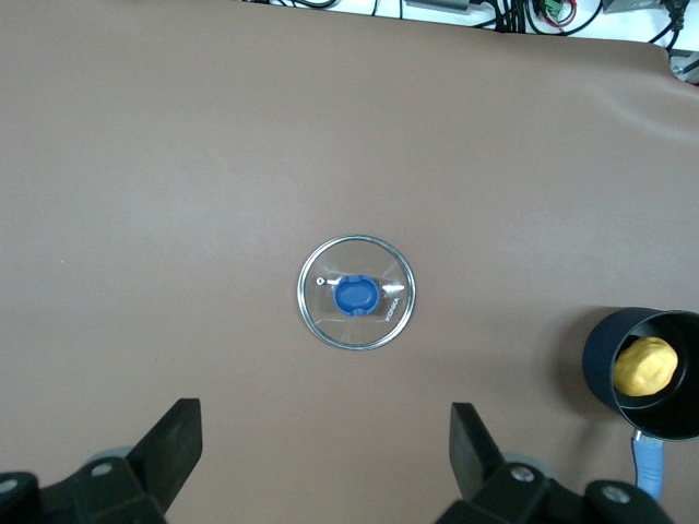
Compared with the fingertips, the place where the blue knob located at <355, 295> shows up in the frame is higher.
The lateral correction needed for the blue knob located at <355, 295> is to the right.
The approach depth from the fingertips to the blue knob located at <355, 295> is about 0.41 metres.
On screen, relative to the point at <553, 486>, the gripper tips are higher.
